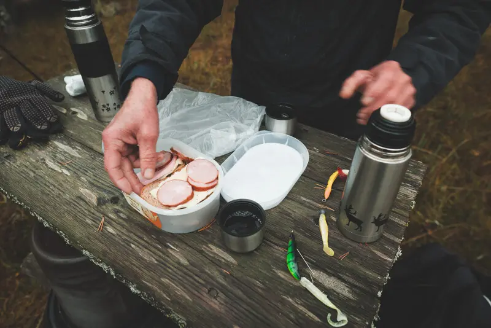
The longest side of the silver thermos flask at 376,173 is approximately twenty centimetres.
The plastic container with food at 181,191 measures fourteen centimetres across.
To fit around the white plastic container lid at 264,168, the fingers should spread thirteen centimetres.
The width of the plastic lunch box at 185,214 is fourteen centimetres.
